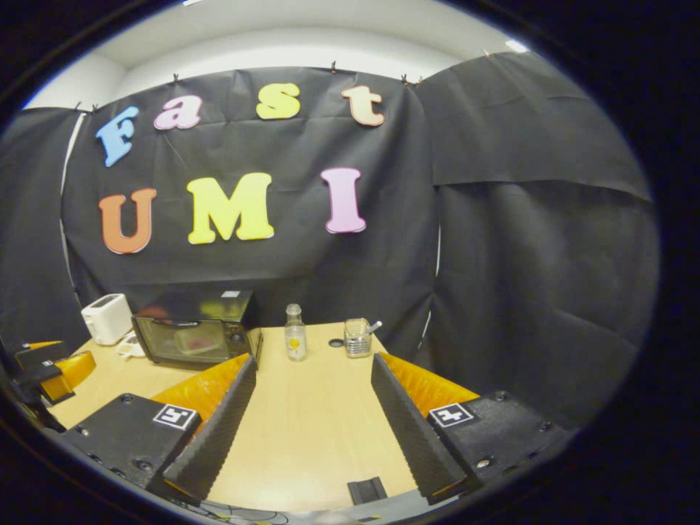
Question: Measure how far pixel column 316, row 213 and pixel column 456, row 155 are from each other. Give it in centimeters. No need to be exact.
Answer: Roughly 68 cm in a straight line.

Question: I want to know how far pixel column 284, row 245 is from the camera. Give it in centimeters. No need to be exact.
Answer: The camera is 88 cm from pixel column 284, row 245.

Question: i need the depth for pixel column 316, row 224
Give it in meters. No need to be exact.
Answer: About 0.90 m from the camera.

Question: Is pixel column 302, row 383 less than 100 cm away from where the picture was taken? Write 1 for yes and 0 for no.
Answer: 1

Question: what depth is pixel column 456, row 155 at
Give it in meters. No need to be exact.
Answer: Depth: 0.82 m.

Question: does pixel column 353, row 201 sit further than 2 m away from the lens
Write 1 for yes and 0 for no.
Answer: 0

